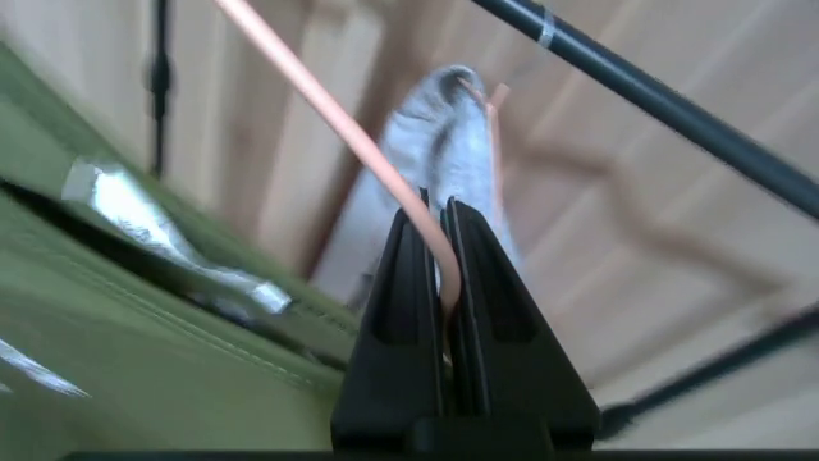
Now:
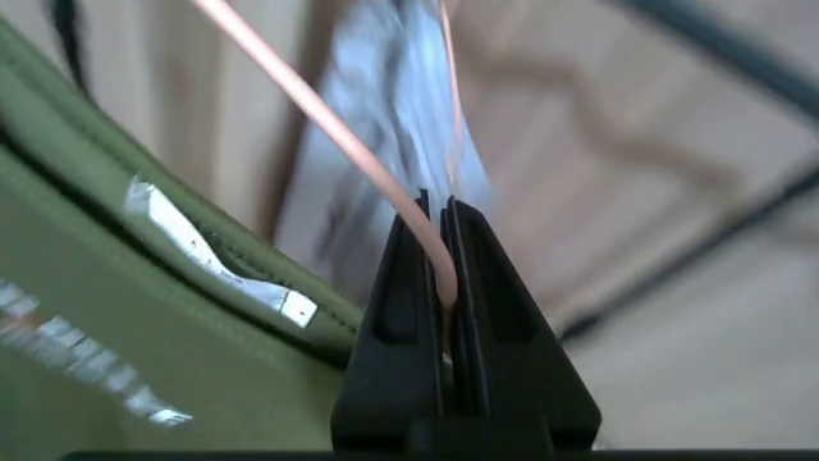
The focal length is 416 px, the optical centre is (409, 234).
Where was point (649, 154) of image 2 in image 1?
[684, 250]
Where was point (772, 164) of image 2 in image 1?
[814, 273]
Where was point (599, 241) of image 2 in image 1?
[631, 331]
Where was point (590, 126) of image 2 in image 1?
[625, 217]
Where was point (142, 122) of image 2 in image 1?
[205, 173]
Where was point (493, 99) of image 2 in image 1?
[531, 184]
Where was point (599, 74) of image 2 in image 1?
[635, 171]
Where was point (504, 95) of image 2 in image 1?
[543, 181]
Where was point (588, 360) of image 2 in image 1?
hidden
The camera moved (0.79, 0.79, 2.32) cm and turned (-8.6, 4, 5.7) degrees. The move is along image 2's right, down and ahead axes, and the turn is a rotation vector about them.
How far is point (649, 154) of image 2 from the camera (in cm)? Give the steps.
Same point in image 1: (684, 250)
Lens distortion: small
Corrected for the turn = (684, 250) rotated by (8.6, -4, -5.7) degrees = (644, 163)
Parallax in y = 163 - 154 = 9 px, too small to triangulate
Depth by eye ≈ 53.2 cm
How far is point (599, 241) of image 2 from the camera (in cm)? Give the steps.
Same point in image 1: (631, 331)
Lens distortion: small
Corrected for the turn = (631, 331) rotated by (8.6, -4, -5.7) degrees = (596, 245)
Parallax in y = 245 - 241 = 4 px, too small to triangulate
Depth by eye ≈ 63.3 cm
